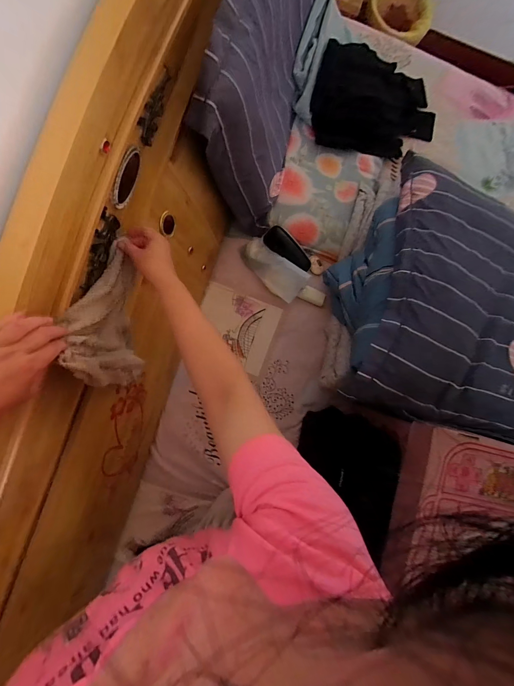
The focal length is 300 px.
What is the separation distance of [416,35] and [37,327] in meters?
1.952

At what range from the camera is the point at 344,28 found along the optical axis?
2.872 feet

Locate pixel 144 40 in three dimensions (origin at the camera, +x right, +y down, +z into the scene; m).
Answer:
(-0.154, -0.412, 0.402)

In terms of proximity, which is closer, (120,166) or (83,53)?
(83,53)

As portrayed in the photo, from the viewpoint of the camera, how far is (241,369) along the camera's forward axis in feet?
1.283

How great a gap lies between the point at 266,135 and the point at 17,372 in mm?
700

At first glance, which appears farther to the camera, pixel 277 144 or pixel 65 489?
pixel 277 144

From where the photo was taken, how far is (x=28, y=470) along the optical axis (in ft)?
1.554

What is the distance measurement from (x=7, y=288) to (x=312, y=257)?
0.809 meters

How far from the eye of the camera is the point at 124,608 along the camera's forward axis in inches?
10.10

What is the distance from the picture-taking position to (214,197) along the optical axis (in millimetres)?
740

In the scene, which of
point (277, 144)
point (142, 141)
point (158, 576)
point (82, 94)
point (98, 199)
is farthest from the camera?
point (277, 144)

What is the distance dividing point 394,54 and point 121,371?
1.408m

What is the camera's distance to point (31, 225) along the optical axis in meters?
0.324

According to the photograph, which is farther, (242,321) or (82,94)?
(242,321)

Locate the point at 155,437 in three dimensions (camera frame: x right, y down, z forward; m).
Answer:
(-0.299, 0.279, 0.873)

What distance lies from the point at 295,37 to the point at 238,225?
0.497 m

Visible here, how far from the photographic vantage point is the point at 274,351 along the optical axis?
949 mm

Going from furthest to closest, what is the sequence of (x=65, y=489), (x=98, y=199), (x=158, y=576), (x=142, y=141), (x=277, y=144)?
(x=277, y=144) → (x=65, y=489) → (x=142, y=141) → (x=98, y=199) → (x=158, y=576)

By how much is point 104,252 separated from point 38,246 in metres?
0.153

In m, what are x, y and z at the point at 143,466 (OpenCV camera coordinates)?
(-0.330, 0.358, 0.860)

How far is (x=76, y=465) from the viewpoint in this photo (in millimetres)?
561

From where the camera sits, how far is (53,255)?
14.24 inches
